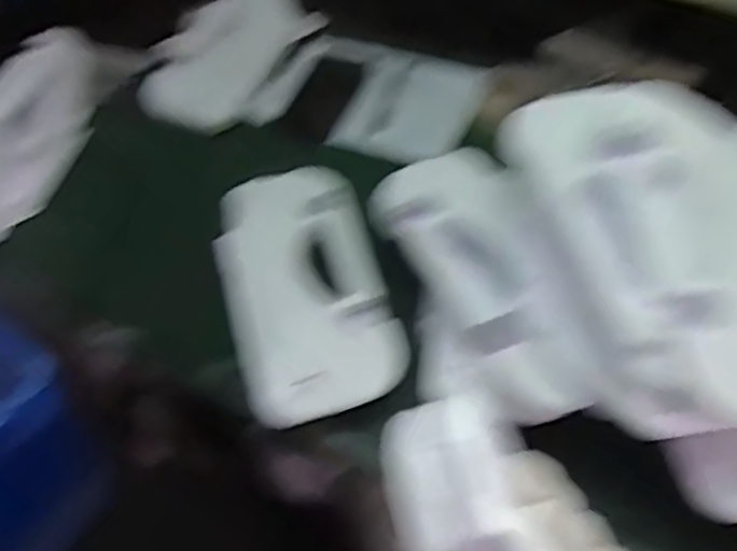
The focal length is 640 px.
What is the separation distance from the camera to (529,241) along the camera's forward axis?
0.500 metres

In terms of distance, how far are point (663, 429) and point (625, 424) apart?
0.023m

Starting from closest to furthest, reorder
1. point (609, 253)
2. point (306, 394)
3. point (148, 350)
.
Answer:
1. point (609, 253)
2. point (306, 394)
3. point (148, 350)

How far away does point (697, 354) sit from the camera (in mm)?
408

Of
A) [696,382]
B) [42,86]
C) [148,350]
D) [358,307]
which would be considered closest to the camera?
[696,382]

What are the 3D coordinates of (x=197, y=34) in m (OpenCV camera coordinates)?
(-0.232, -0.328, 0.869)

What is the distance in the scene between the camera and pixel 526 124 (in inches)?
20.27

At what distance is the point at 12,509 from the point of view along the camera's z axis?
2.039 ft

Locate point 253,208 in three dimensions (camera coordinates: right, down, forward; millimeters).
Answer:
(-118, -69, 655)

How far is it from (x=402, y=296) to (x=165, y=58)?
53.3 centimetres

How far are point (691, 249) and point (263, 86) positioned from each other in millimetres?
586

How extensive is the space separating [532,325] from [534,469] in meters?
0.176

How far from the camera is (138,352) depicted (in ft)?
3.373

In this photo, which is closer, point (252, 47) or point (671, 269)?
point (671, 269)

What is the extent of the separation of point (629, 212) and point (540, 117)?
10.7cm

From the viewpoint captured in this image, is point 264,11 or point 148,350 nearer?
point 264,11

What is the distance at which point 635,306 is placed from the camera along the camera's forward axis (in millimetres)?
432

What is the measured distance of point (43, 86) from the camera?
71.7cm

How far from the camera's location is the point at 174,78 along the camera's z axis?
2.648ft

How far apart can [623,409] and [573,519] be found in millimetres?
134

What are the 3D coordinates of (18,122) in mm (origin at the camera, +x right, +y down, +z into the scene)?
(-382, -168, 697)

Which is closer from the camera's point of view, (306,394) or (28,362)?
(306,394)

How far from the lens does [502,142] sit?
0.529 meters
